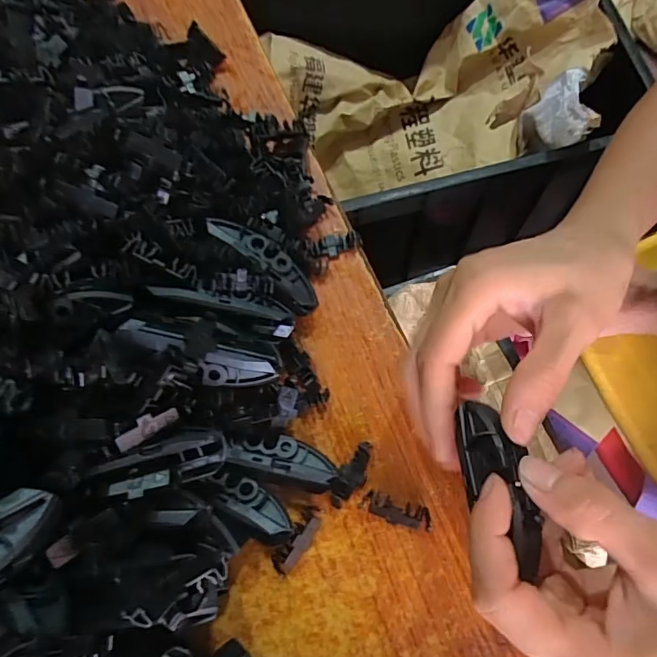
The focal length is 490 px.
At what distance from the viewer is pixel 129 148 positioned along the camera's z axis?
0.249m

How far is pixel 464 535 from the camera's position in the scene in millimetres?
237

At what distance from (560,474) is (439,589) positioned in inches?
3.84

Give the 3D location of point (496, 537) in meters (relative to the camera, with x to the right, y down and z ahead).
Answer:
(0.058, 0.072, 0.163)

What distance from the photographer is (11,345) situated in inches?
7.60

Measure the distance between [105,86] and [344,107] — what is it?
0.640m

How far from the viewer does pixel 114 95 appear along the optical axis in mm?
285

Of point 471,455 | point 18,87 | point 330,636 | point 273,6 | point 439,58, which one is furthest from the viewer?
point 439,58

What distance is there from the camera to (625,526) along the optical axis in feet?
0.503

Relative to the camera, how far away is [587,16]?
73.4 centimetres

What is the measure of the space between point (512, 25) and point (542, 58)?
0.232 feet

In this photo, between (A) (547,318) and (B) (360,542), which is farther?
(B) (360,542)

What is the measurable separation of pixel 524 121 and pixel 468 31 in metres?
0.267

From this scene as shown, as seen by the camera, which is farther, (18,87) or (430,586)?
(18,87)

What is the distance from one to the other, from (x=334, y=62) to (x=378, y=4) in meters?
0.109

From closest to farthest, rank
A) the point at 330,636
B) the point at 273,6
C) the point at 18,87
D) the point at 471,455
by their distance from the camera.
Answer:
the point at 471,455
the point at 330,636
the point at 18,87
the point at 273,6

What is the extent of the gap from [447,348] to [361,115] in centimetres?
77.0

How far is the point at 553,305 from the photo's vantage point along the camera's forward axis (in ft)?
0.637

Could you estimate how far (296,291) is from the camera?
265 mm

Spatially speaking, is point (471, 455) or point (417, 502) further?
point (417, 502)

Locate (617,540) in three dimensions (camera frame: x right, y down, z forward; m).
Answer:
(0.095, 0.070, 0.154)

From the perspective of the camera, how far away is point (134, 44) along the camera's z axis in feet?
1.080

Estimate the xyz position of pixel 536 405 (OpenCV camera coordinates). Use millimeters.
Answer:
(80, 30, 183)
